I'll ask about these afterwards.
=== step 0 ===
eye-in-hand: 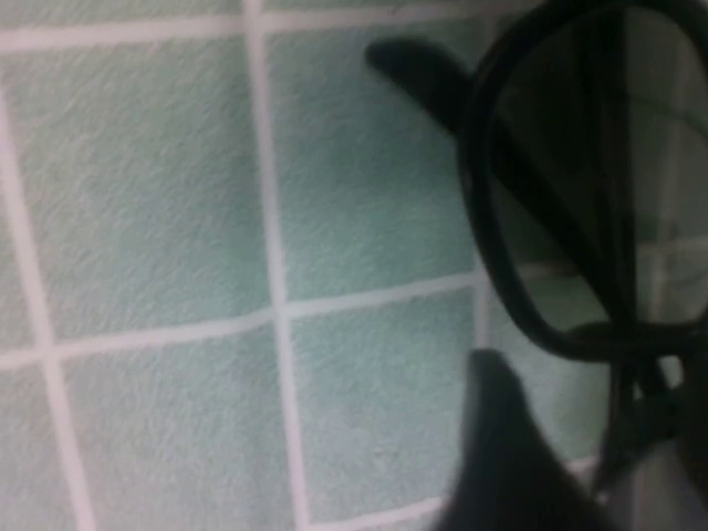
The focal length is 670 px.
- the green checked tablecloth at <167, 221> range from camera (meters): 0.111
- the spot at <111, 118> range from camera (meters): 0.103
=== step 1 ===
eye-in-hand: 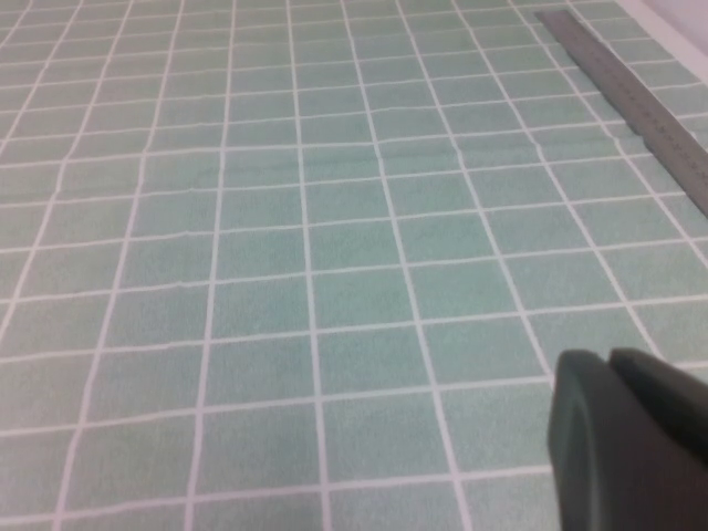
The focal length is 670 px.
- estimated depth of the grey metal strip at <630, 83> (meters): 0.487
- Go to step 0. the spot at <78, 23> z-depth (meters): 0.098
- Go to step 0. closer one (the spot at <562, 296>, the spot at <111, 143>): spot at <111, 143>
